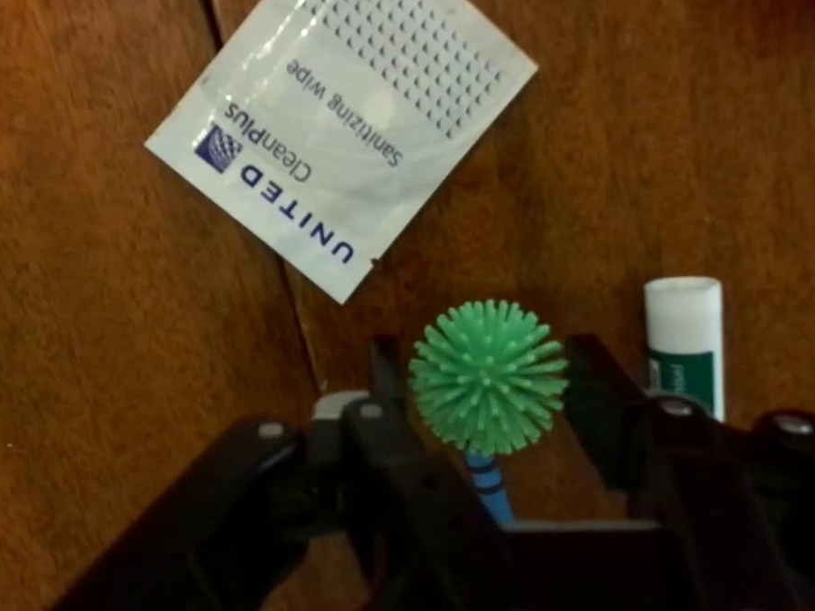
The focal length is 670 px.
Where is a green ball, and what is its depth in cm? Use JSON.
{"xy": [488, 384], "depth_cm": 16.0}
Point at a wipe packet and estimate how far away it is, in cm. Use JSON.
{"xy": [358, 84], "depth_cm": 16.9}
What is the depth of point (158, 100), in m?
0.170
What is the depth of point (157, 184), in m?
0.174
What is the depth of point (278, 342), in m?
0.184
